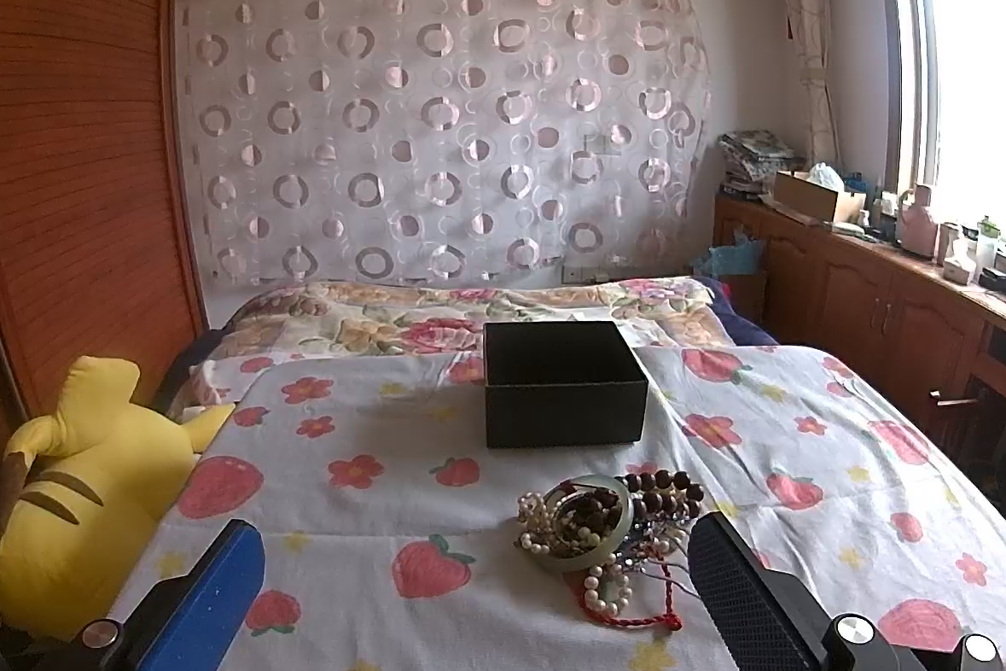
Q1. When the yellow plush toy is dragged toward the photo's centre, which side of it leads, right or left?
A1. Right.

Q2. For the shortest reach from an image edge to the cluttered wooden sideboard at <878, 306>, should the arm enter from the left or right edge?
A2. Right.

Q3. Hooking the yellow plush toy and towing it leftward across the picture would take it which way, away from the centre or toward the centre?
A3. Away from the centre.

